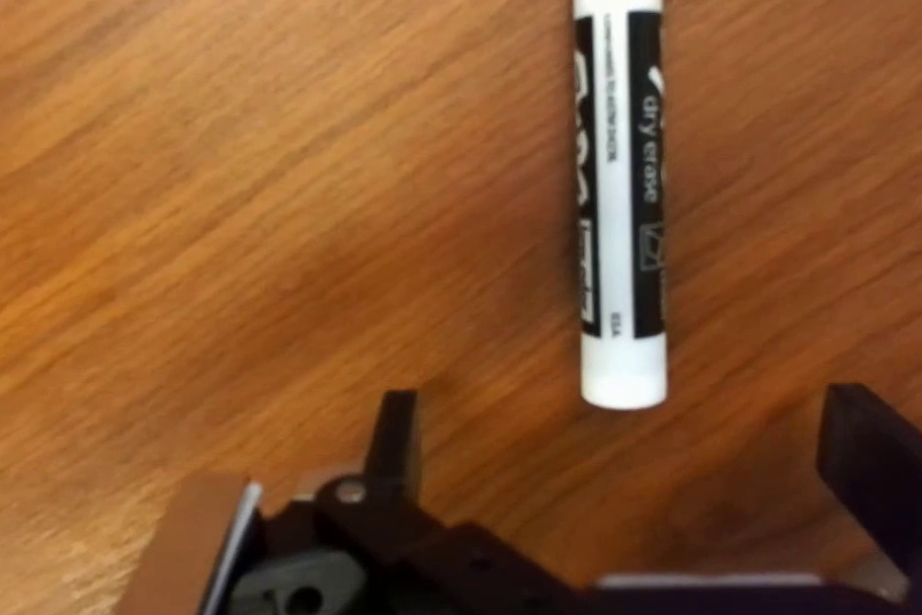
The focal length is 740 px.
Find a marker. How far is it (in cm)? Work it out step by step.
Position in the image: (622, 370)
Endpoints: (577, 185), (663, 184)
Apparent size = √((663 − 577)² + (185 − 184)²) = 86 px
Real size ≈ 1.8 cm
Distance = focal length × real size ÷ apparent size = 740 × 1.8 ÷ 86 = 15.5 cm
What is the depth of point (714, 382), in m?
0.17
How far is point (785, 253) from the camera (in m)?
0.17
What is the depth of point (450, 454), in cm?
18.0
